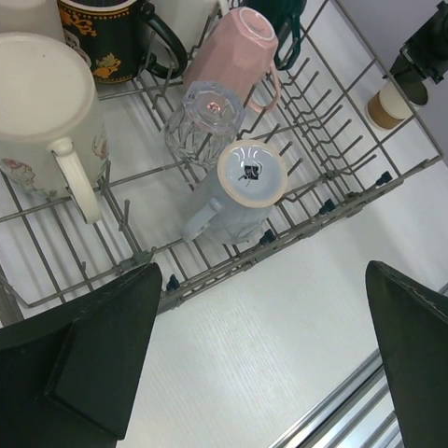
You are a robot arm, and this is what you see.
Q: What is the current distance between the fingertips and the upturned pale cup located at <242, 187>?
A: About 18.7 cm straight-line.
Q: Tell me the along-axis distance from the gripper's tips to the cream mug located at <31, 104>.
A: About 16.6 cm along the axis.
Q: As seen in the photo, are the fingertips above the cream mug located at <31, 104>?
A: No.
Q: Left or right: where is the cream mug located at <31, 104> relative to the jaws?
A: I'd say left.
